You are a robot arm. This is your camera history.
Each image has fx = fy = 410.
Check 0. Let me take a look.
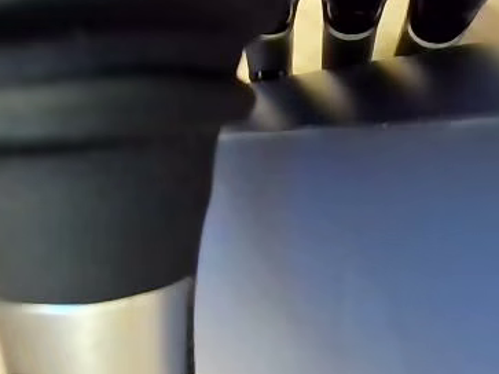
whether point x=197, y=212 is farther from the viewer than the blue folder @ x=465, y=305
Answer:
no
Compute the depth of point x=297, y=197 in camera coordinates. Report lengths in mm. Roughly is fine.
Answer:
101
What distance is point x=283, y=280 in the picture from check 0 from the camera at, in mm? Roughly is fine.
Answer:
114
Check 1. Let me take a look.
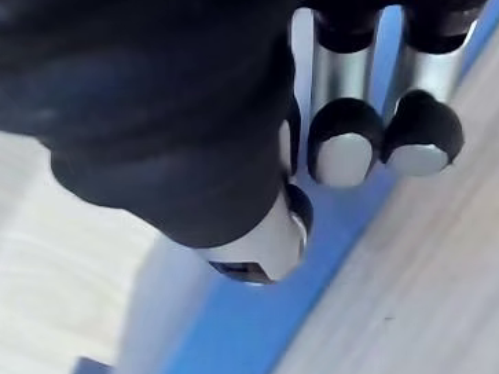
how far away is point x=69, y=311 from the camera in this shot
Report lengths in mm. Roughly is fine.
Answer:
352
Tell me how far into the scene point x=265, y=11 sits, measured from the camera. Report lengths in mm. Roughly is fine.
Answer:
58
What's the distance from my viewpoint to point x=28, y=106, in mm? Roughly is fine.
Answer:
54
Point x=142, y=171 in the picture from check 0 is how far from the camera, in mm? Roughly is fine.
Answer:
53
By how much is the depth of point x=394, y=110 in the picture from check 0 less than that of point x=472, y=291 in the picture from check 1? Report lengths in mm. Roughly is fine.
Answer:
31
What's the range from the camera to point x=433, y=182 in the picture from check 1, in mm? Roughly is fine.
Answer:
155
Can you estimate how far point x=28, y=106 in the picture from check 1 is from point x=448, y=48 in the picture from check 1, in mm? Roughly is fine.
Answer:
100
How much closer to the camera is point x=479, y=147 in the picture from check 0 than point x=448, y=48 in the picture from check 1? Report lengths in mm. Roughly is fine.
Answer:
38
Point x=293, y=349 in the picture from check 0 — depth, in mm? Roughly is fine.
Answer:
124
